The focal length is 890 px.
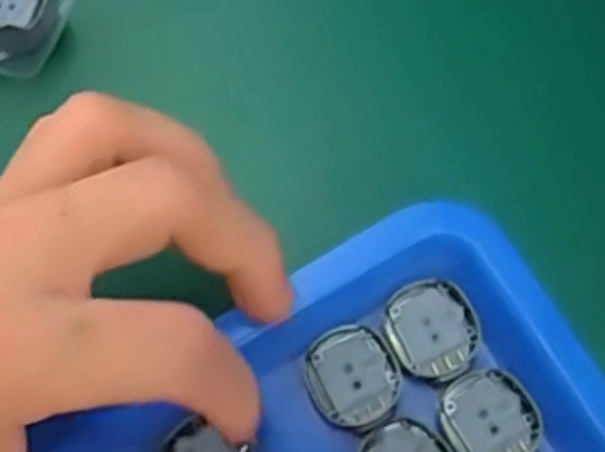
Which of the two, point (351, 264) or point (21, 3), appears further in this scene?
point (21, 3)

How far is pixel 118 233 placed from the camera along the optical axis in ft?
0.655

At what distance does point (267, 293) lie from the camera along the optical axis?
22.6cm

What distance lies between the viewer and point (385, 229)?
0.806ft

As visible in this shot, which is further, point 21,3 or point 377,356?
point 21,3

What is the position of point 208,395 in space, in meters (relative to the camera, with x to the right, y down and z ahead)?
(-0.021, 0.038, 0.203)

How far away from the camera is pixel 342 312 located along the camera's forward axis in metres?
0.254

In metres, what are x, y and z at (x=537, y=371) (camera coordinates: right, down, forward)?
(0.064, 0.040, 0.241)

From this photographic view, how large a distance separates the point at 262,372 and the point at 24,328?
94 millimetres

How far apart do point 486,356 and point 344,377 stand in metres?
0.040

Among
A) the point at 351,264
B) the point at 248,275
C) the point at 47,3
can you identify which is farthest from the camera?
the point at 47,3

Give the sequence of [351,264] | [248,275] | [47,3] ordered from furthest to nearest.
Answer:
[47,3], [351,264], [248,275]

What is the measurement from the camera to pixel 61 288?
19.1 cm

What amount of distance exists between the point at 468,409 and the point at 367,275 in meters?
0.047

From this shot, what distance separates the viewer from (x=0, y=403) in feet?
0.590

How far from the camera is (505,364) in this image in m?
0.246

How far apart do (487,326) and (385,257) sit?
0.113 feet

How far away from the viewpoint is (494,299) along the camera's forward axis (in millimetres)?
245

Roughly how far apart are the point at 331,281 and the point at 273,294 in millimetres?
23

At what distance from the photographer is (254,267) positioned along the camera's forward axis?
219 millimetres

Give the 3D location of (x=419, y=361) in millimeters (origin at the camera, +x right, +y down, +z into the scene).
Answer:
(33, 39, 252)

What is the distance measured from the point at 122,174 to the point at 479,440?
0.121 m
